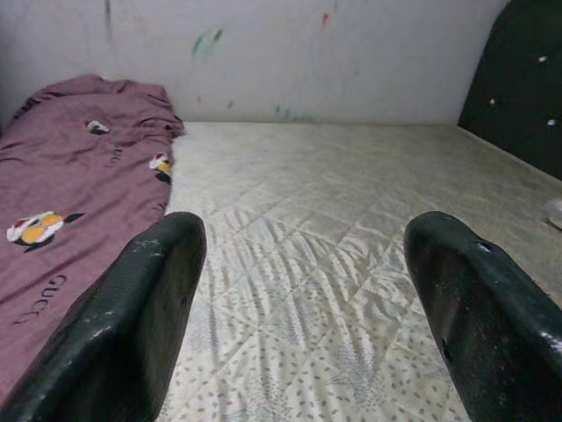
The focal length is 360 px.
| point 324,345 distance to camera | 54.8cm |
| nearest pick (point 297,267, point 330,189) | Point 297,267 |
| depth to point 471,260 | 7.4cm |
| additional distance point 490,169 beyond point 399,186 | 19.0cm |
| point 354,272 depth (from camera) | 70.1cm |
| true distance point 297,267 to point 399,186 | 49.3cm |
